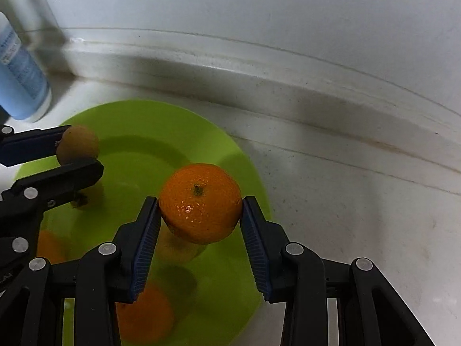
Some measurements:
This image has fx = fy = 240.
> Before I pick it up, is the orange mandarin located at x=201, y=201 wider than 0.02 m?
Yes.
> How far are the orange mandarin located at x=201, y=201 and the blue pump bottle located at x=3, y=63 from each other?
0.210 m.
